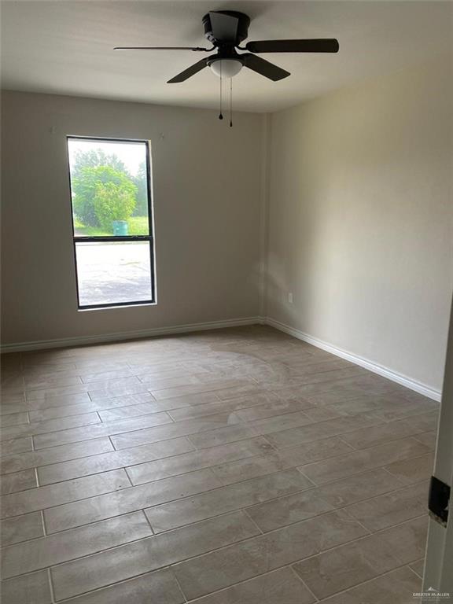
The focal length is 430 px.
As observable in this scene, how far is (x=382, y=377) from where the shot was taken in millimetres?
3809

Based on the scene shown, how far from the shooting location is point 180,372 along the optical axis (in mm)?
3928

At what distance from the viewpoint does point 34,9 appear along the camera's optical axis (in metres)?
2.36

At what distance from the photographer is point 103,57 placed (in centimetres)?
313

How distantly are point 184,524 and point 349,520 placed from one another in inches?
30.7

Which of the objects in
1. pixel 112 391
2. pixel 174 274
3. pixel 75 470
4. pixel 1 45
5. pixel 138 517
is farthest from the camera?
pixel 174 274

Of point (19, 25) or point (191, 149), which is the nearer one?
point (19, 25)

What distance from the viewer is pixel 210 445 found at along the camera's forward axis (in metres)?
2.71

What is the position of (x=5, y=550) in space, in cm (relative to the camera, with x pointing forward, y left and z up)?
(187, 95, -107)

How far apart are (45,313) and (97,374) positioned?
44.2 inches

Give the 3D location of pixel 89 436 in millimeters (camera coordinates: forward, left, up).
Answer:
(2818, 892, -877)

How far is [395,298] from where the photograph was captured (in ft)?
11.9

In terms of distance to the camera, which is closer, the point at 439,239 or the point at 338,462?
the point at 338,462

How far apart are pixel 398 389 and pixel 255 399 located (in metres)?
1.20

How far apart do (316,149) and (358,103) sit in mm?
673

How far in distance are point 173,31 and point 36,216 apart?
8.04 ft

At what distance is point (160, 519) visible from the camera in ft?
6.77

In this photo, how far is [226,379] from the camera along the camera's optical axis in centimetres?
376

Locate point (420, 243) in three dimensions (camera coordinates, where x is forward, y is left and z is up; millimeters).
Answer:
(3371, -1507, 455)

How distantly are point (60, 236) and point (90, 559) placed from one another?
3.38 meters

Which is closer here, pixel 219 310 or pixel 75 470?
pixel 75 470

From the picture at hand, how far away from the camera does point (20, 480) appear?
7.71ft

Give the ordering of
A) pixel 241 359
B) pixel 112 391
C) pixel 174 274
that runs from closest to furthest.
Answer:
1. pixel 112 391
2. pixel 241 359
3. pixel 174 274
